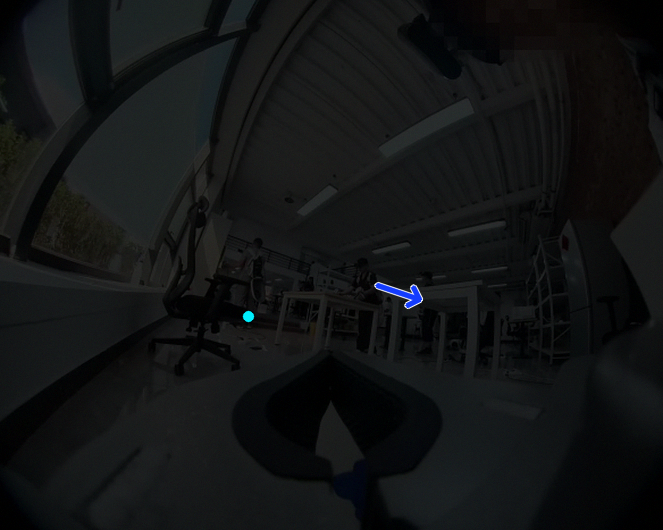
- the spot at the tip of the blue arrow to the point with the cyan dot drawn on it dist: 1.10m.
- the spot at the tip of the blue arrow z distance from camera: 0.96m.
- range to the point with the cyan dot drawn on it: 1.06m.
